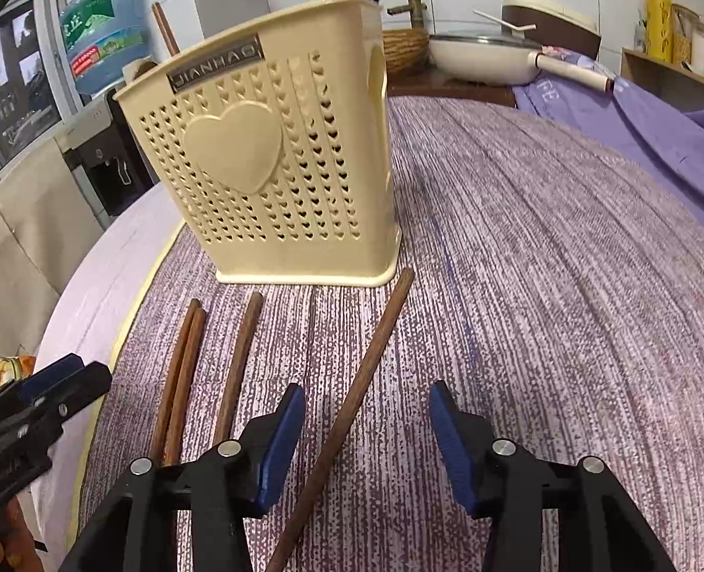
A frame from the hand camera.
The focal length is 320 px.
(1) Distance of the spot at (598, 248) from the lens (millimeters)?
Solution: Maybe 178mm.
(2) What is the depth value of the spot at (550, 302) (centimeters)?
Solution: I'd estimate 15.6cm.
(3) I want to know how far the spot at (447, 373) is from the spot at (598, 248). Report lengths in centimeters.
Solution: Just about 15.6cm.
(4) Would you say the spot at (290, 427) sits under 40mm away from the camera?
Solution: Nope
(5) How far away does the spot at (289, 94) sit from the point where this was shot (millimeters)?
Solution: It's roughly 110mm from the lens.
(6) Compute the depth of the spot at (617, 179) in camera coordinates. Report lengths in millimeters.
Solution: That's 240mm.
